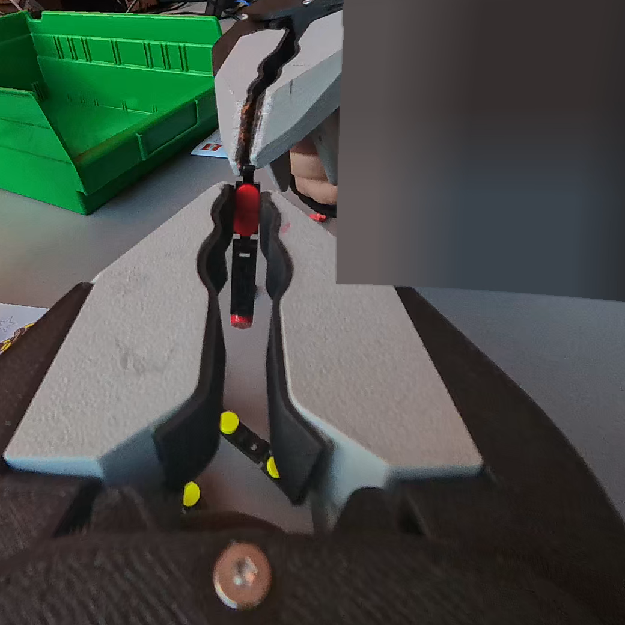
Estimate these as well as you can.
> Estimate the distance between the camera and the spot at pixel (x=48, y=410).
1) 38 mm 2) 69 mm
2
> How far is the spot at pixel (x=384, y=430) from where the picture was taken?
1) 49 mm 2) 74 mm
2
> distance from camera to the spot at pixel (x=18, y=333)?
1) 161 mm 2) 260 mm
2
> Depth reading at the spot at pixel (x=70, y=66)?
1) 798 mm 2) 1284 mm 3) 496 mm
3
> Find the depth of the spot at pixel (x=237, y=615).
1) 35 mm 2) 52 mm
2
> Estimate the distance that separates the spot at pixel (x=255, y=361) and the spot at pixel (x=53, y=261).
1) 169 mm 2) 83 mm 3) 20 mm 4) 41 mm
1
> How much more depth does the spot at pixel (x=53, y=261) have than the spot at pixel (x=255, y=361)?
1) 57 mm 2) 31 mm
1
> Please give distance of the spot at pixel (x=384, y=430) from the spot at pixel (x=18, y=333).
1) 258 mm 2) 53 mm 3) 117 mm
1
